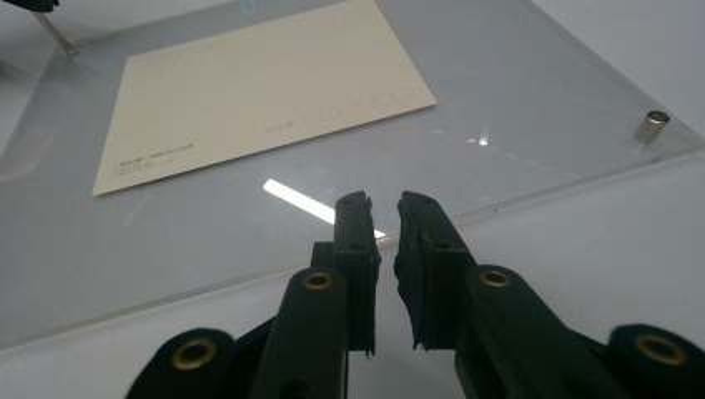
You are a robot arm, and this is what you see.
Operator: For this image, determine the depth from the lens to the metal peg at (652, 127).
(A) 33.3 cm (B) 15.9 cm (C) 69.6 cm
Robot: (B) 15.9 cm
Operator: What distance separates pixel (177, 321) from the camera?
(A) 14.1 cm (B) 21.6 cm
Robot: (A) 14.1 cm
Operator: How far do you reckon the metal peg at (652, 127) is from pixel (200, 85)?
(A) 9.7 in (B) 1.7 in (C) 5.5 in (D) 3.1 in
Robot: (A) 9.7 in
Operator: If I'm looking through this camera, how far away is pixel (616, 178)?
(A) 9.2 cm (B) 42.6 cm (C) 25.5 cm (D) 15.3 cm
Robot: (D) 15.3 cm
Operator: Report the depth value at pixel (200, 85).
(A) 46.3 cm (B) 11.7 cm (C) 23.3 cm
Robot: (C) 23.3 cm
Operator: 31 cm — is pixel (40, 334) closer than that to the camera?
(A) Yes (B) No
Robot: (A) Yes
